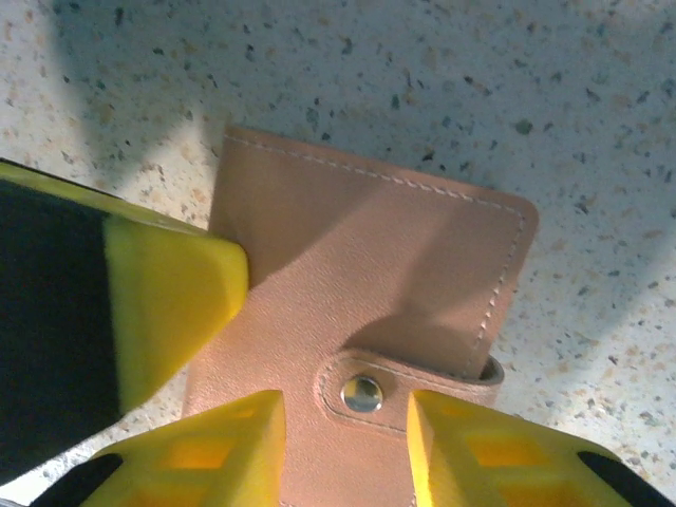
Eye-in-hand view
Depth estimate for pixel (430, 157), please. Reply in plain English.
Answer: It's 4.0 inches away.
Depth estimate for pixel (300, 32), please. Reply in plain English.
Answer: It's 3.9 inches away.
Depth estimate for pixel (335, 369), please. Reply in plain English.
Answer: It's 4.0 inches away.
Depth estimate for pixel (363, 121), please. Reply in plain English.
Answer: It's 4.0 inches away.
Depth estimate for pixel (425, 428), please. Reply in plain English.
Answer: It's 3.0 inches away.
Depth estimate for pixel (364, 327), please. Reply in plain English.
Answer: It's 3.9 inches away.
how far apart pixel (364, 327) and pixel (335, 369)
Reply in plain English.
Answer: approx 0.5 inches
